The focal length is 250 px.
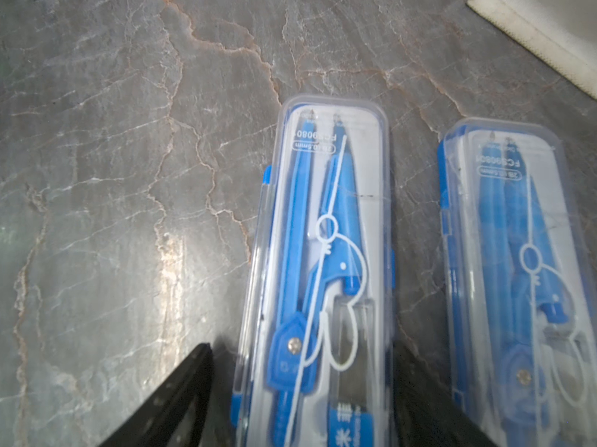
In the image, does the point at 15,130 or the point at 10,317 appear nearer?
the point at 10,317

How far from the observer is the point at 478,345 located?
0.089 metres

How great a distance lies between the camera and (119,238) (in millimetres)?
110

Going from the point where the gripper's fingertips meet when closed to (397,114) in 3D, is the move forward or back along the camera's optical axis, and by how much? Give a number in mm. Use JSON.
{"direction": "forward", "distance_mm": 33}

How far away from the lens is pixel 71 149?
0.394 ft

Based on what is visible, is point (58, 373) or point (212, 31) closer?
point (58, 373)

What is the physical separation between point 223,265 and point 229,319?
0.021m

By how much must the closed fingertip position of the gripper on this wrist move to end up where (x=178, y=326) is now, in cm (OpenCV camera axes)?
(-4.7, -1.0, 0.4)

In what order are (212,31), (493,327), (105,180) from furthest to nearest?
(212,31) → (105,180) → (493,327)

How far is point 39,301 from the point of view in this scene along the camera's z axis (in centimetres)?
10.2

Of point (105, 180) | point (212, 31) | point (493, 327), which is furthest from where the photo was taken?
point (212, 31)

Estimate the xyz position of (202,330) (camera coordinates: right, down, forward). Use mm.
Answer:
(-38, 40, 101)

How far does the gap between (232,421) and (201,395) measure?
24 millimetres

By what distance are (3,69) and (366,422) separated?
0.755ft

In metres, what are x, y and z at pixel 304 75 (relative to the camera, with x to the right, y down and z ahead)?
(0.003, -0.075, 0.135)

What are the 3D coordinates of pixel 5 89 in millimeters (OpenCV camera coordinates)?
(-153, -65, 127)

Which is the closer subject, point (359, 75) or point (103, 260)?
point (103, 260)

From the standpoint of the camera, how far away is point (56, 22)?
140 millimetres

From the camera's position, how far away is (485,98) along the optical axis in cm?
13.4

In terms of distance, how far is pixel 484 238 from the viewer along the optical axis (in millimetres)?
98

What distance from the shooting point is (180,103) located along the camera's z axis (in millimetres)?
129

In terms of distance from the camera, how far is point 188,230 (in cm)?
11.1

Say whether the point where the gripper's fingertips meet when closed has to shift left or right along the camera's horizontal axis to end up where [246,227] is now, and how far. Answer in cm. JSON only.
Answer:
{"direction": "left", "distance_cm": 2.2}

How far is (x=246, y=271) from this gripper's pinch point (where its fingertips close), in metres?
0.038

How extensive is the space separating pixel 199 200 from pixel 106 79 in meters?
0.086

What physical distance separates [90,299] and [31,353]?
0.086ft
